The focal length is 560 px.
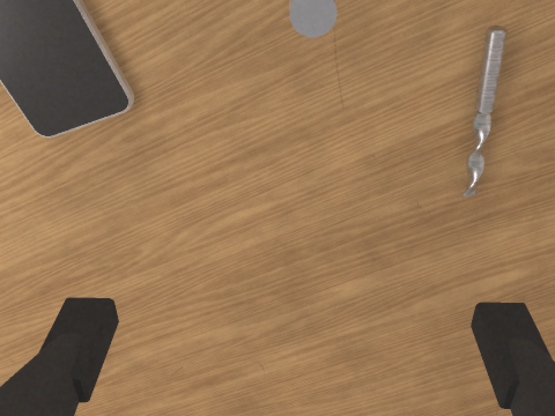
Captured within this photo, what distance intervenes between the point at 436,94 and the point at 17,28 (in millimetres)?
252

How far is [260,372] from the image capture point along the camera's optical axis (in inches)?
19.99

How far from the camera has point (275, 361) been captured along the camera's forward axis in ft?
1.635

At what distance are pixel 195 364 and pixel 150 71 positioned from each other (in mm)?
274

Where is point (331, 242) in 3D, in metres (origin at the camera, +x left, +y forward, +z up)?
(-0.040, 0.419, -0.026)

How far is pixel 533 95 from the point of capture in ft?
1.144

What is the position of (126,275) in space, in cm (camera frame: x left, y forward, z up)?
(11.9, 44.3, -5.3)

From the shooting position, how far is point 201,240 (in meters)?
0.421

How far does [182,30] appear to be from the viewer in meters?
0.330

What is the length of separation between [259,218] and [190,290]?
0.302 ft

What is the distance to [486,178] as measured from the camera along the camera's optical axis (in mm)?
384

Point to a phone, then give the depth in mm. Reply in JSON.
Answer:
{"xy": [47, 60], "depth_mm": 334}

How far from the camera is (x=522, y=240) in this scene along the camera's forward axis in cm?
41.5

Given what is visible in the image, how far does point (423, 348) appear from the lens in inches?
19.09

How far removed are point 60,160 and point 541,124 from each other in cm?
32.0
